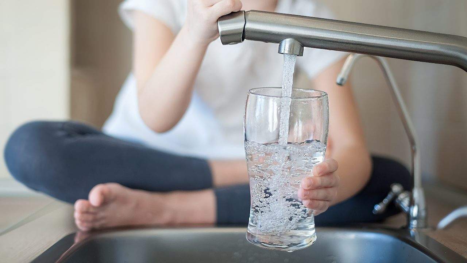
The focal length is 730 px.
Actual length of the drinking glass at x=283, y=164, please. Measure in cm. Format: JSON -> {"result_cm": 14.9}
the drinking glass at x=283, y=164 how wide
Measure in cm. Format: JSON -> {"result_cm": 7.0}
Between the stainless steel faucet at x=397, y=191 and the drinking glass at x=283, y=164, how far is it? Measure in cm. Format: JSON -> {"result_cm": 31.4}
